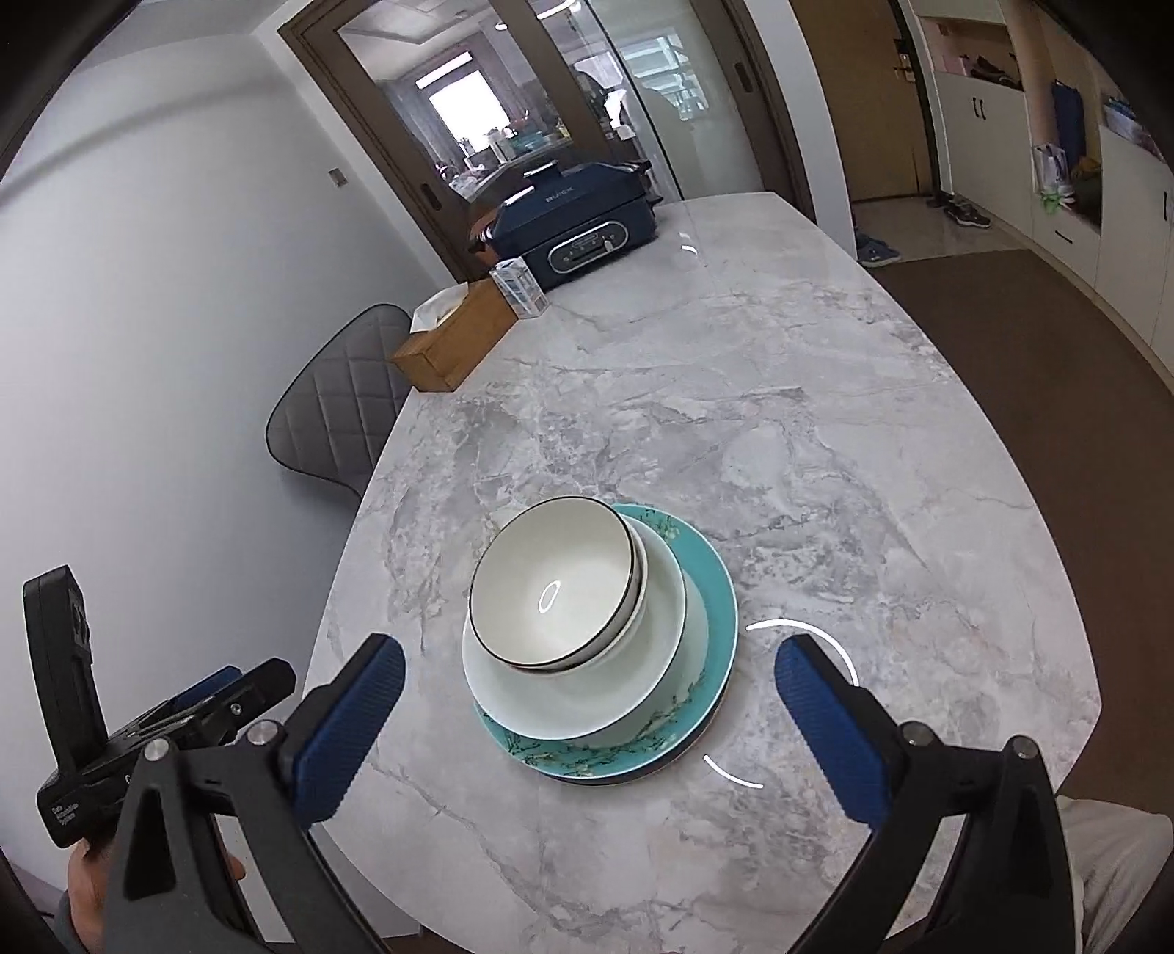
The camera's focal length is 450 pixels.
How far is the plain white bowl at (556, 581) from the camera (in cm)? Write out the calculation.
Real span ≈ 11.3 cm
Edge pixels: (497, 658), (616, 513)
Span in pixels = √((616 − 497)² + (658 − 513)²) = 188 px
Depth = focal length × real span / span in pixels = 450 × 11.3 / 188 = 27.0 cm
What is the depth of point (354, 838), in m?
0.309
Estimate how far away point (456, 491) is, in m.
0.536
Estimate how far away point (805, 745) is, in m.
0.235
